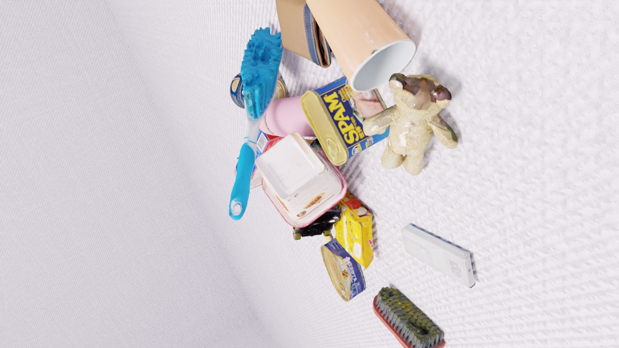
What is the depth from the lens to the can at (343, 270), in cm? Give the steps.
Edge pixels: (327, 242), (358, 294)
Real size across the line of sight ≈ 12.8 cm
Size in pixels = √((358 − 327)² + (294 − 242)²) = 61 px
Focal length ≈ 440 px
Distance from the camera = focal length × real size / size in pixels = 440 × 12.8 / 61 = 92.3 cm
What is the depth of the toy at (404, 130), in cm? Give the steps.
Edge pixels: (412, 74), (412, 175)
Real size across the line of sight ≈ 11.3 cm
Size in pixels = 175 − 74 = 101 px
Distance from the camera = focal length × real size / size in pixels = 440 × 11.3 / 101 = 49.2 cm
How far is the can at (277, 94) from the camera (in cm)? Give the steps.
Edge pixels: (229, 94), (284, 80)
Real size across the line of sight ≈ 10.7 cm
Size in pixels = √((284 − 229)² + (94 − 80)²) = 57 px
Distance from the camera = focal length × real size / size in pixels = 440 × 10.7 / 57 = 82.6 cm
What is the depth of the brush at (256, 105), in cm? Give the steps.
Edge pixels: (268, 27), (230, 216)
Real size across the line of sight ≈ 29.5 cm
Size in pixels = √((268 − 230)² + (216 − 27)²) = 193 px
Distance from the camera = focal length × real size / size in pixels = 440 × 29.5 / 193 = 67.3 cm
